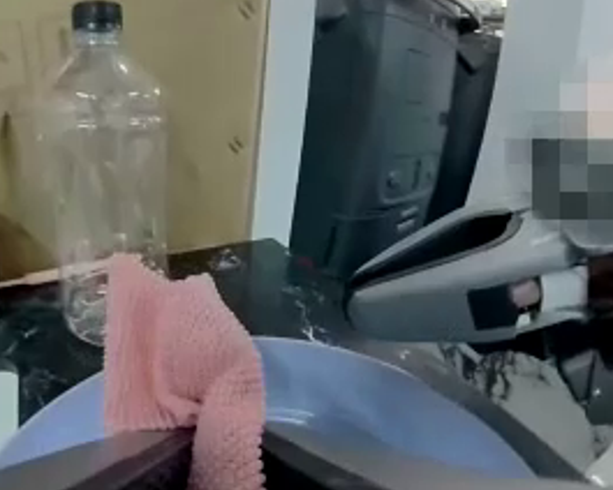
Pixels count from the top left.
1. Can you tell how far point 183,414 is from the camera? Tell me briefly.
It's 95 mm away.
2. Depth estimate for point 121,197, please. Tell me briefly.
Point 121,197 sits about 188 mm away.
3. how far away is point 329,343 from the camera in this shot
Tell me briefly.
It's 274 mm away.
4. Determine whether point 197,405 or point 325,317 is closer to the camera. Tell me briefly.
Point 197,405, it seems.
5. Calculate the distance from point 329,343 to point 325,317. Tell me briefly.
It's about 33 mm.
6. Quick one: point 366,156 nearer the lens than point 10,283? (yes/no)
No.
